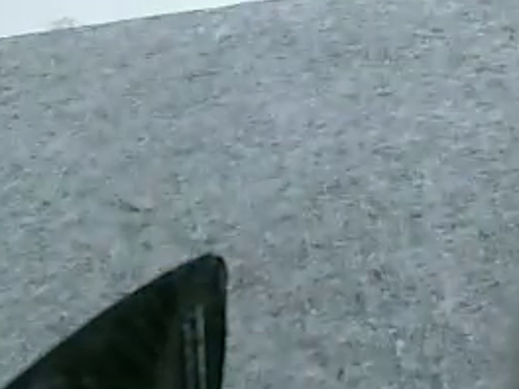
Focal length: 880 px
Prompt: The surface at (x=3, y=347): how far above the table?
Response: roughly 0.0 inches

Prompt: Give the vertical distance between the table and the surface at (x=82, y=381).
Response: roughly 5.1 inches

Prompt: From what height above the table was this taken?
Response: roughly 8.0 inches

